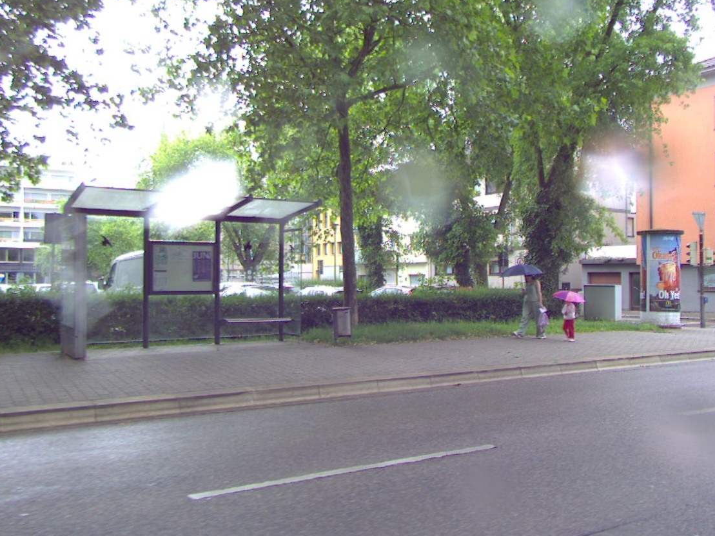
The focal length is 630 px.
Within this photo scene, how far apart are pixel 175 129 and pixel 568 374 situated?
34412mm

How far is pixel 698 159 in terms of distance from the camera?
34071 mm

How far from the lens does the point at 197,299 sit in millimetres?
14947

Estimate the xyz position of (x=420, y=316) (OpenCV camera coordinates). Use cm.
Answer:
(176, 134, 1845)

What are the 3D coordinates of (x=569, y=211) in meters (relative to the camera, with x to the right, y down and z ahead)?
(6.65, -1.71, 20.63)

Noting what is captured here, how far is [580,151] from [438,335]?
9.97 meters

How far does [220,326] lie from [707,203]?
93.4 ft

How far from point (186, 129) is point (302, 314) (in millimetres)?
28443

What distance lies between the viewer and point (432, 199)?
26.3 m

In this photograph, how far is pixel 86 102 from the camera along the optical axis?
12.6 metres

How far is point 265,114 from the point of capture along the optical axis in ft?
37.8

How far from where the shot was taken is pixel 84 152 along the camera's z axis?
43.0 feet

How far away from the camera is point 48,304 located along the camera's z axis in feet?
41.8

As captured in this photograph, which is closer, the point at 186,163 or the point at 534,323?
the point at 534,323

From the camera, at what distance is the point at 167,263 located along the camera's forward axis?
12426mm

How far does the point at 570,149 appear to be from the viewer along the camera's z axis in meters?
21.6

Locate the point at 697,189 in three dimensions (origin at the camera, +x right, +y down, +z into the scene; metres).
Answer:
(17.44, -3.89, 34.11)

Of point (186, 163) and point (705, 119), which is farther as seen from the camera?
point (186, 163)

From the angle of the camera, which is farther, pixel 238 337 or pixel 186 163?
pixel 186 163

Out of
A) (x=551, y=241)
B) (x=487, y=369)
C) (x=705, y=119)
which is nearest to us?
(x=487, y=369)

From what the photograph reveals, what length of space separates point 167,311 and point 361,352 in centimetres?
665

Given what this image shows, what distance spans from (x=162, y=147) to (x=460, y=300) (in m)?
27.0

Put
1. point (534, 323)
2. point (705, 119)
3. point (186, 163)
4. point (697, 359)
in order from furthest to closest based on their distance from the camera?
1. point (186, 163)
2. point (705, 119)
3. point (534, 323)
4. point (697, 359)
